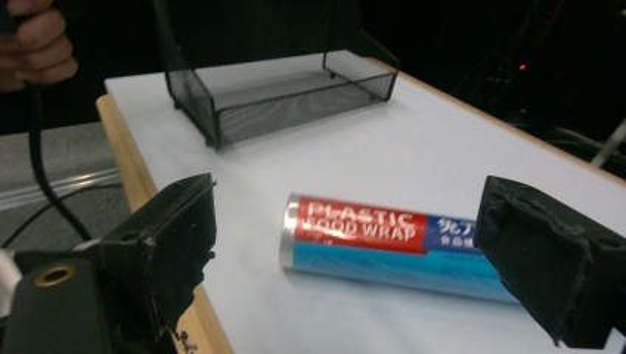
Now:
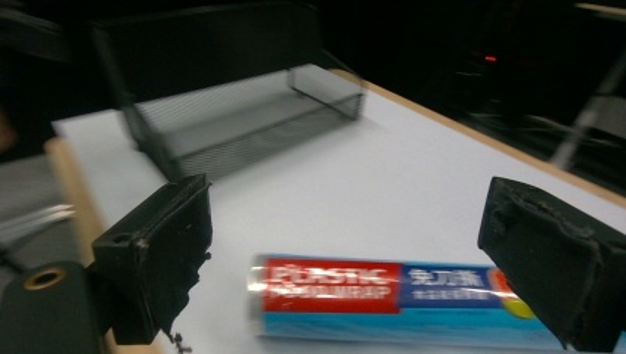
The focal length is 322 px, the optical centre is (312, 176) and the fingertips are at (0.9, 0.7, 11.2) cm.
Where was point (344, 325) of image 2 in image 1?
[372, 262]
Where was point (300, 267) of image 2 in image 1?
[333, 207]
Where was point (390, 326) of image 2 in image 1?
[415, 267]
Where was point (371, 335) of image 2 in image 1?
[395, 275]
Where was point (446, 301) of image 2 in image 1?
[470, 248]
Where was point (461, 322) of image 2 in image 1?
[483, 269]
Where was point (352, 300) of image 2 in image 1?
[381, 237]
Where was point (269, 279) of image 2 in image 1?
[303, 215]
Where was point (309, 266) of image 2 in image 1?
[341, 207]
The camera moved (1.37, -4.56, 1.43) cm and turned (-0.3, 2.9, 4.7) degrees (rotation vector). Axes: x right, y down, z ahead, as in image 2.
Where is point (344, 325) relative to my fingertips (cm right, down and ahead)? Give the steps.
Match in image 1: (372, 262)
Lens distortion: small
With the camera's turn undone = (372, 262) rotated by (0.3, -2.9, -4.7) degrees = (362, 255)
Disparity in y = 255 - 325 = -70 px
Pixels from centre = 255 - 176 = 79 px
Depth = (focal length * move down - pixels from centre * move ahead) / disparity = (322 * (-4.56) - 79 * 1.43) / (-70) = (-1468.32 - 112.97) / (-70) = -1581.29 / (-70) = 22.6 cm
Right of the camera = (x - centre x) * depth / focal length = (344 - 312) * 22.6 / 322 = 2.2 cm
Down from the camera = (y - centre y) * depth / focal length = (325 - 176) * 22.6 / 322 = 10.5 cm
From the fingertips = (right, down, depth) - fingertips = (2.2, 10.5, 22.6) - (0.9, 0.7, 11.2) = (1.3, 9.8, 11.4) cm
Is that point where the fingertips would close? no
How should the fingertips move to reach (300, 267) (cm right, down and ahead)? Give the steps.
Match in image 1: (333, 207)
Lens distortion: small
With the camera's turn undone = (333, 207) rotated by (0.3, -2.9, -4.7) degrees = (319, 204)
Disparity in y = 204 - 267 = -63 px
Pixels from centre = 204 - 176 = 28 px
Depth = (focal length * move down - pixels from centre * move ahead) / disparity = (322 * (-4.56) - 28 * 1.43) / (-63) = (-1468.32 - 40.04) / (-63) = -1508.36 / (-63) = 23.9 cm
Right of the camera = (x - centre x) * depth / focal length = (300 - 312) * 23.9 / 322 = -0.9 cm
Down from the camera = (y - centre y) * depth / focal length = (267 - 176) * 23.9 / 322 = 6.8 cm
From the fingertips = (right, down, depth) - fingertips = (-0.9, 6.8, 23.9) - (0.9, 0.7, 11.2) = (-1.8, 6.1, 12.7) cm
Is that point where the fingertips would close? no
